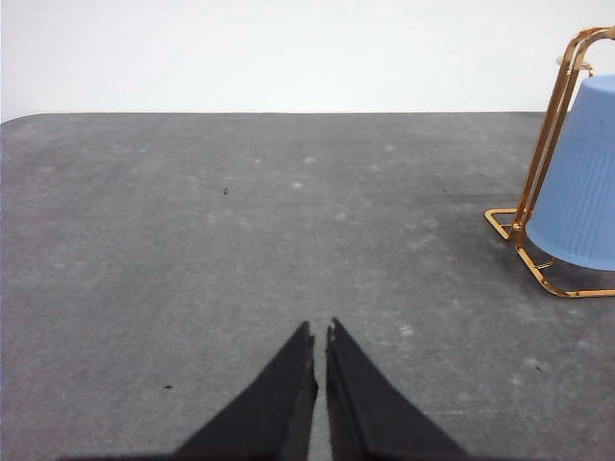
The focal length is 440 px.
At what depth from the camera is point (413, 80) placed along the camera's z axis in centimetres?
70.8

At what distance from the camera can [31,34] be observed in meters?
0.644

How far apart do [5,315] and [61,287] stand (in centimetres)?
3.9

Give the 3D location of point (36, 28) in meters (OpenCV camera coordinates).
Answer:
(-0.416, -0.297, 0.641)

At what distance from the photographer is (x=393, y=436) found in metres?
0.072

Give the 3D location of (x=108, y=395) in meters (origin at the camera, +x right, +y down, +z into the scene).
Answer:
(-0.120, 0.093, 0.248)

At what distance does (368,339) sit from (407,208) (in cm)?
19.1

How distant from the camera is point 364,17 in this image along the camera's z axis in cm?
65.8

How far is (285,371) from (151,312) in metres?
0.241

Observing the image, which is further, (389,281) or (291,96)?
(291,96)

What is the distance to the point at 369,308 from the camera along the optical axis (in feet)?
1.029

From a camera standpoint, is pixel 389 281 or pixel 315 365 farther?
pixel 389 281

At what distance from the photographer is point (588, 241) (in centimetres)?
28.8

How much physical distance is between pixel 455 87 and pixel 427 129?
0.376ft

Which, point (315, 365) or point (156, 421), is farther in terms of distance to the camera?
point (156, 421)

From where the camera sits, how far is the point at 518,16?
0.668 meters

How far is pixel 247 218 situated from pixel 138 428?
226mm

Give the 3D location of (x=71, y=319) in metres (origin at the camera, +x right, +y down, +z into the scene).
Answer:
(-0.169, 0.061, 0.299)

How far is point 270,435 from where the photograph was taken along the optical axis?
0.237 feet

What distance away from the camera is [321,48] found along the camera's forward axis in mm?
676

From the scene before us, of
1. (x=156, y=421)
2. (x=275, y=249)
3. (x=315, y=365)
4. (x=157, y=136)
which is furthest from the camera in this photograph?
(x=157, y=136)

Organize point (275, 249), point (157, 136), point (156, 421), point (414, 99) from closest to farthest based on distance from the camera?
point (156, 421) → point (275, 249) → point (157, 136) → point (414, 99)

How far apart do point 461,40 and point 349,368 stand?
70.3 cm
